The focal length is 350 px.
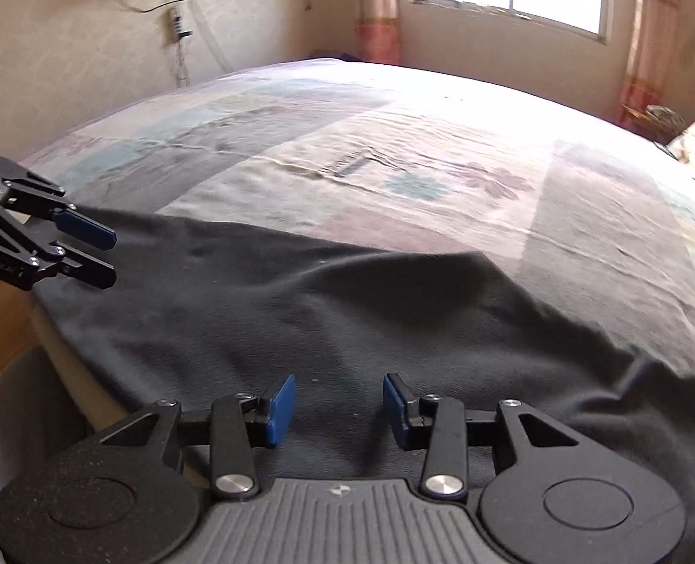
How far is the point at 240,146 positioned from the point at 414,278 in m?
0.367

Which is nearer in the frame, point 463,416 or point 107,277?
point 463,416

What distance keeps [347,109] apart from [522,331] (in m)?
0.580

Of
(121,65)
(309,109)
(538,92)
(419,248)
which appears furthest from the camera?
(538,92)

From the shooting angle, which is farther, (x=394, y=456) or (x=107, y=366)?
(x=107, y=366)

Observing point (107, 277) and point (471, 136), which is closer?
point (107, 277)

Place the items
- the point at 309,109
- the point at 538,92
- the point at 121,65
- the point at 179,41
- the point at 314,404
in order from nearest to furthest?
1. the point at 314,404
2. the point at 309,109
3. the point at 121,65
4. the point at 179,41
5. the point at 538,92

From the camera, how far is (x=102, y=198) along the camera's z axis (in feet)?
1.262

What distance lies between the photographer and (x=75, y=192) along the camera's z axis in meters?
0.417

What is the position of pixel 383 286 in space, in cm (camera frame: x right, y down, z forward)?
(2.3, 0.3, 23.1)

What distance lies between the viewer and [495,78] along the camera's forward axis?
2.009 meters

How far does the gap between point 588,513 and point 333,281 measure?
0.205m

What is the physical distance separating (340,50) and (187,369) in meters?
2.932

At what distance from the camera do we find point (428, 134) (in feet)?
1.732

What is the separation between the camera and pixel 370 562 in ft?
0.127

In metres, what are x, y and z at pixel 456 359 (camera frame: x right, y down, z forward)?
(0.062, 0.044, 0.193)

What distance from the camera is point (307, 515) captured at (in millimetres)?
49

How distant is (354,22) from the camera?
2.218m

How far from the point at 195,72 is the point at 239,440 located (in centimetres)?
216.8

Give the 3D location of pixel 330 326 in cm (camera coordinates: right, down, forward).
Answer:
(-1.0, 2.6, 20.7)

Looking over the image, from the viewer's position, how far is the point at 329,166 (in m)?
0.417

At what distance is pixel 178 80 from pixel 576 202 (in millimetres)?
1983

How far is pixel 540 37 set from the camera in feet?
5.507
